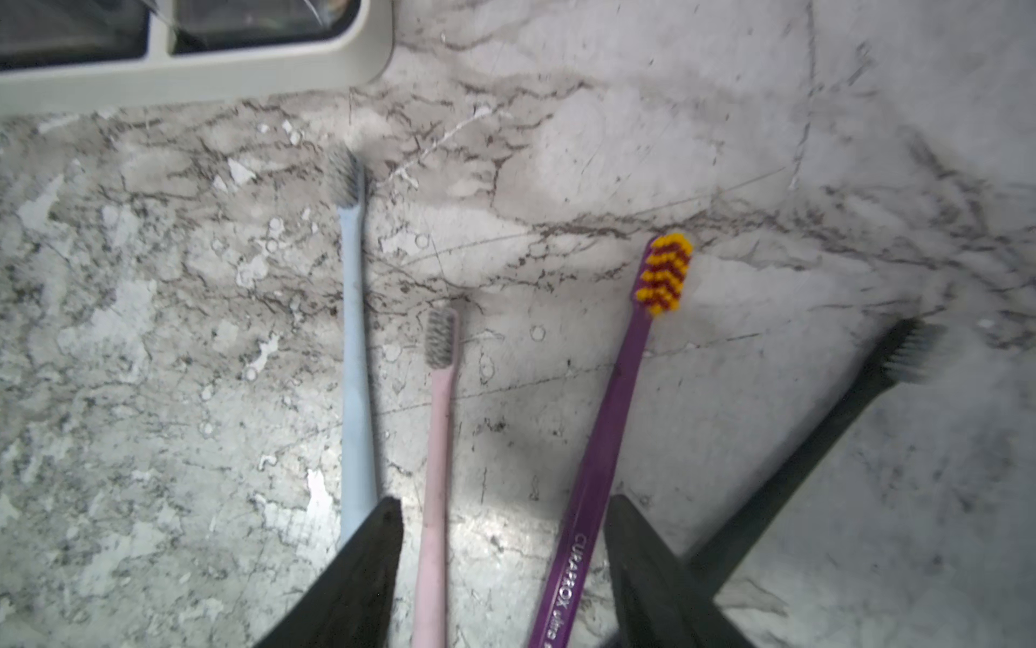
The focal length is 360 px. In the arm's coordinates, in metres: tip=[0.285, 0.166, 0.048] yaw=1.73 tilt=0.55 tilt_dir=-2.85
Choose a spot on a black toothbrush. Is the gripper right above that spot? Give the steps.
Black toothbrush: pixel (812, 449)
Spot straight below the gripper: (514, 475)
Gap right in the picture ≈ 0.098 m
Gap up in the picture ≈ 0.013 m
Picture right, in the arm's axes = (cos(yaw), sin(yaw)) = (cos(1.73), sin(1.73)) = (-0.159, 0.987)
Picture up, in the arm's axes = (-sin(yaw), cos(yaw)) = (-0.987, -0.159)
Move = gap right * picture right + gap up * picture up = 0.098 * (-0.159, 0.987) + 0.013 * (-0.987, -0.159) = (-0.028, 0.095) m
Goal = tip + move = (0.285, 0.166) + (-0.028, 0.095) = (0.257, 0.261) m
Length of the move = sqrt((-0.028)^2 + 0.095^2) = 0.099 m
Lined up (within 0.02 m)? 0.099 >= 0.02, so no
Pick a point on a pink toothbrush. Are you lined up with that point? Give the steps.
Pink toothbrush: pixel (441, 449)
Spot straight below the gripper: (514, 475)
Gap right in the picture ≈ -0.026 m
Gap up in the picture ≈ 0.008 m
Picture right, in the arm's axes = (cos(yaw), sin(yaw)) = (cos(1.73), sin(1.73)) = (-0.159, 0.987)
Picture up, in the arm's axes = (-sin(yaw), cos(yaw)) = (-0.987, -0.159)
Move = gap right * picture right + gap up * picture up = -0.026 * (-0.159, 0.987) + 0.008 * (-0.987, -0.159) = (-0.004, -0.027) m
Goal = tip + move = (0.285, 0.166) + (-0.004, -0.027) = (0.281, 0.139) m
Length of the move = sqrt((-0.004)^2 + (-0.027)^2) = 0.027 m
Lined up (within 0.02 m)? 0.027 >= 0.02, so no
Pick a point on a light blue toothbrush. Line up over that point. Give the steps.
Light blue toothbrush: pixel (354, 336)
Spot straight below the gripper: (514, 475)
Gap right in the picture ≈ -0.059 m
Gap up in the picture ≈ 0.046 m
Picture right, in the arm's axes = (cos(yaw), sin(yaw)) = (cos(1.73), sin(1.73)) = (-0.159, 0.987)
Picture up, in the arm's axes = (-sin(yaw), cos(yaw)) = (-0.987, -0.159)
Move = gap right * picture right + gap up * picture up = -0.059 * (-0.159, 0.987) + 0.046 * (-0.987, -0.159) = (-0.036, -0.066) m
Goal = tip + move = (0.285, 0.166) + (-0.036, -0.066) = (0.249, 0.100) m
Length of the move = sqrt((-0.036)^2 + (-0.066)^2) = 0.075 m
Lined up before the move (within 0.02 m)? 0.075 >= 0.02, so no
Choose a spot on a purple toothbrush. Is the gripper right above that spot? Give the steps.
Purple toothbrush: pixel (605, 449)
Spot straight below the gripper: (514, 475)
Gap right in the picture ≈ 0.031 m
Gap up in the picture ≈ 0.011 m
Picture right, in the arm's axes = (cos(yaw), sin(yaw)) = (cos(1.73), sin(1.73)) = (-0.159, 0.987)
Picture up, in the arm's axes = (-sin(yaw), cos(yaw)) = (-0.987, -0.159)
Move = gap right * picture right + gap up * picture up = 0.031 * (-0.159, 0.987) + 0.011 * (-0.987, -0.159) = (-0.016, 0.029) m
Goal = tip + move = (0.285, 0.166) + (-0.016, 0.029) = (0.269, 0.195) m
Length of the move = sqrt((-0.016)^2 + 0.029^2) = 0.033 m
Lined up (within 0.02 m)? 0.033 >= 0.02, so no
